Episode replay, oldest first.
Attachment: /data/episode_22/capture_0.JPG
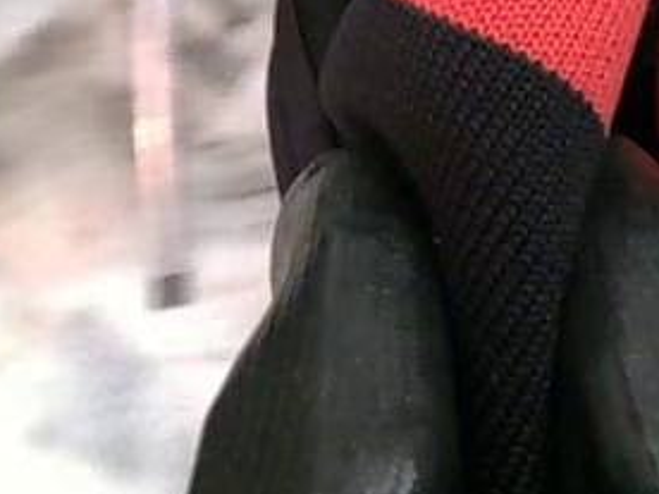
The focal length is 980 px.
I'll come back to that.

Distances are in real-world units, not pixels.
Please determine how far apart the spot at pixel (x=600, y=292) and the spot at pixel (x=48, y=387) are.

905 millimetres

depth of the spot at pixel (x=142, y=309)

958 millimetres

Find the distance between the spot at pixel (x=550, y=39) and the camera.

65 millimetres

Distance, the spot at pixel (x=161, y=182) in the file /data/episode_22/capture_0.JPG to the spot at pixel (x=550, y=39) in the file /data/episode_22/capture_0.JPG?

868 millimetres

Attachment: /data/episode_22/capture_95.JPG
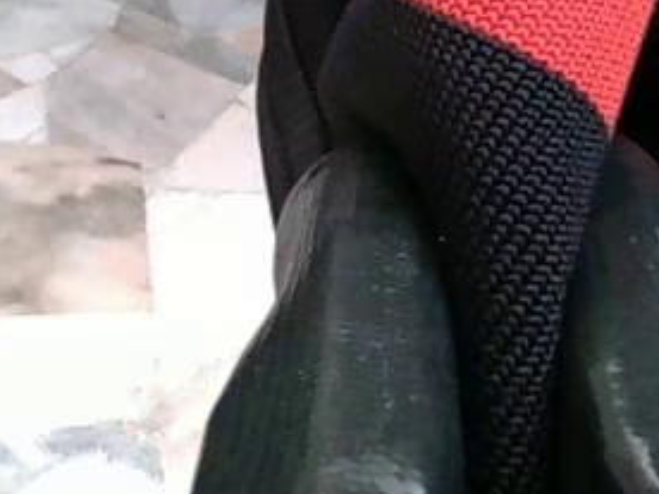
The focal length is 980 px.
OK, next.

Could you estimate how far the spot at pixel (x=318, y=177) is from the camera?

78 millimetres

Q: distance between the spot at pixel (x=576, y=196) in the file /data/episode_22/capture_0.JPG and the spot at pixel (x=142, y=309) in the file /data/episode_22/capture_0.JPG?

916 millimetres

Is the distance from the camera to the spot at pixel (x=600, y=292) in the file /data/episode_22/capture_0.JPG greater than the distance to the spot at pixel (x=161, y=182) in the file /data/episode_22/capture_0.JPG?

No

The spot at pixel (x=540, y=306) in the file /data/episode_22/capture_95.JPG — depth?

62 millimetres

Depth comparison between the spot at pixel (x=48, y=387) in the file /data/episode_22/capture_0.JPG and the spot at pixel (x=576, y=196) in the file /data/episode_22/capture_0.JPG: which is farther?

The spot at pixel (x=48, y=387) in the file /data/episode_22/capture_0.JPG

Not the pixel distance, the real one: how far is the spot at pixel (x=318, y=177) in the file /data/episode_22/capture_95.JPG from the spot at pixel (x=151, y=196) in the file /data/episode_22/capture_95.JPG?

1288 millimetres

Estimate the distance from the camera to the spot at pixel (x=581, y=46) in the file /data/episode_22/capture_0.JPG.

66 millimetres

